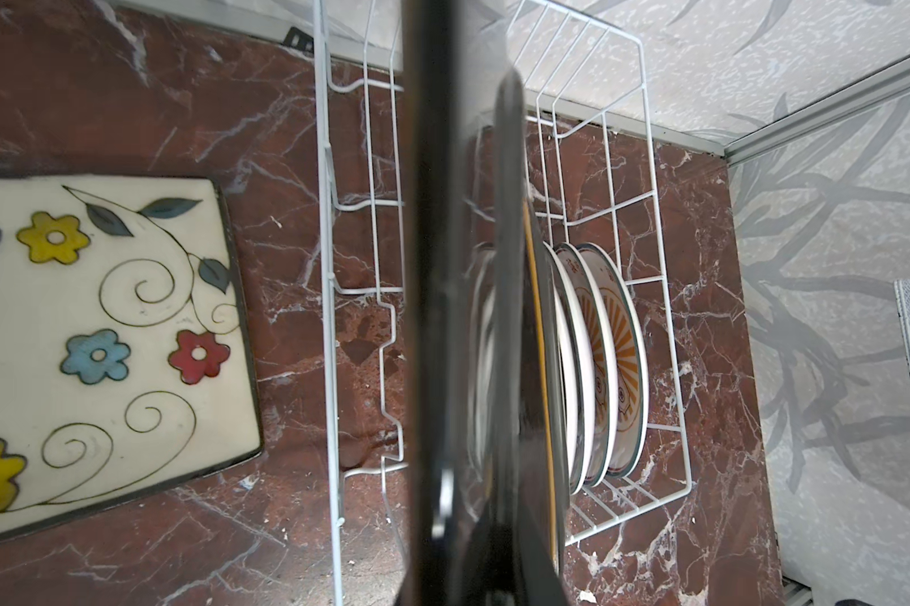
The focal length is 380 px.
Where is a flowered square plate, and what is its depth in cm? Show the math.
Pixel: (98, 376)
Opposite edges: (101, 177), (101, 507)
Apparent span = 507 - 177 = 330 px
Actual span ~ 21.0 cm
Distance = focal length * actual span / apparent span = 380 * 21.0 / 330 = 24.2 cm
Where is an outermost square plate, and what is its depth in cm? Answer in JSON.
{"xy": [626, 333], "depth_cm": 26.7}
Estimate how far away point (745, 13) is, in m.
0.43
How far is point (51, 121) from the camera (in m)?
0.28
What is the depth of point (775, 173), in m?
0.68
